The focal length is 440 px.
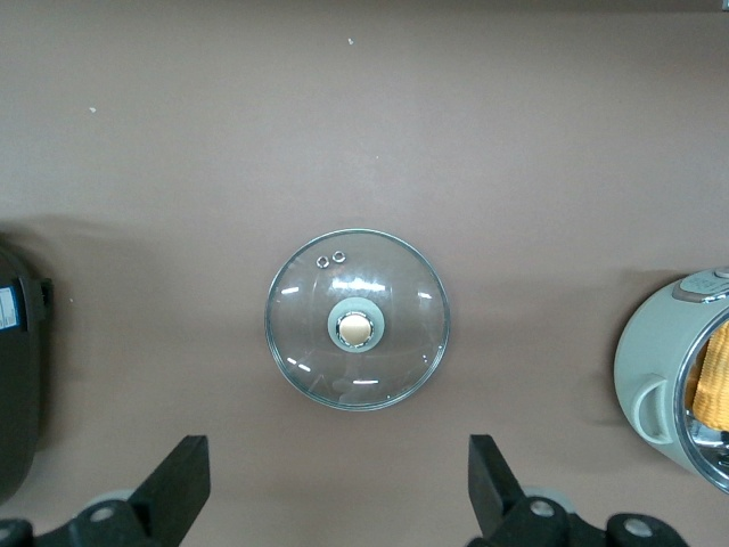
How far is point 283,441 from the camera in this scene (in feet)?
1.96

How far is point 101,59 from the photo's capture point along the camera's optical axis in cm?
52.8

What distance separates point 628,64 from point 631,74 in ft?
0.04

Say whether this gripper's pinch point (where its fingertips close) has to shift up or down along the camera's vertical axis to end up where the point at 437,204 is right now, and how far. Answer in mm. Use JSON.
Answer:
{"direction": "up", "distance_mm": 155}

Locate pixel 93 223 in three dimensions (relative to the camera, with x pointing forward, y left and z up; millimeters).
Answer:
(555, 348, 69)

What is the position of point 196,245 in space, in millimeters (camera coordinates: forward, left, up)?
(566, 221, 42)

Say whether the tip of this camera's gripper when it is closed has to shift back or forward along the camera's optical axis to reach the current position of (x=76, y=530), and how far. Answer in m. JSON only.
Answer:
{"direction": "back", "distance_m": 0.065}

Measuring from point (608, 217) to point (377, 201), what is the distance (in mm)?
301

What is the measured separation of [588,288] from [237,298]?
1.499 ft

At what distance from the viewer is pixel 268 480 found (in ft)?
1.99

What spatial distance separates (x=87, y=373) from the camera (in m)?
0.58

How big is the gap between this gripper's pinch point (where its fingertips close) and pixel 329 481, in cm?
49.5

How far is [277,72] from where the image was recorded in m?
0.53

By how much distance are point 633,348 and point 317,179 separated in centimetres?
43.6

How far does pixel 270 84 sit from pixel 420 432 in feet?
1.60

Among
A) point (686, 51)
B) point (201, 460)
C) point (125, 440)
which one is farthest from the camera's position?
point (125, 440)

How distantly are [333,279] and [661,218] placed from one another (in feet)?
1.42

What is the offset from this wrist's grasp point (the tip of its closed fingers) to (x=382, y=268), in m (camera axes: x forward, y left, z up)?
(0.385, -0.028, 0.074)

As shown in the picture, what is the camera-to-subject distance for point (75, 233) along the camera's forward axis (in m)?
0.56

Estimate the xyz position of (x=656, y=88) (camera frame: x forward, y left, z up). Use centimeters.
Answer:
(53.8, -35.4, 23.3)

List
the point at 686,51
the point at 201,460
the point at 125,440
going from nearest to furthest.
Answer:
the point at 201,460 → the point at 686,51 → the point at 125,440

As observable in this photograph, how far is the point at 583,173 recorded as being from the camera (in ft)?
1.83

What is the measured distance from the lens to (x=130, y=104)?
0.53m

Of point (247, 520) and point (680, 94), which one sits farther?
point (247, 520)

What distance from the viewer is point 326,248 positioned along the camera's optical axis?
0.55m

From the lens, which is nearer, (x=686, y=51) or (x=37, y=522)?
(x=686, y=51)

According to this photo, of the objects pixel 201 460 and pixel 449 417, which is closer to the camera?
pixel 201 460
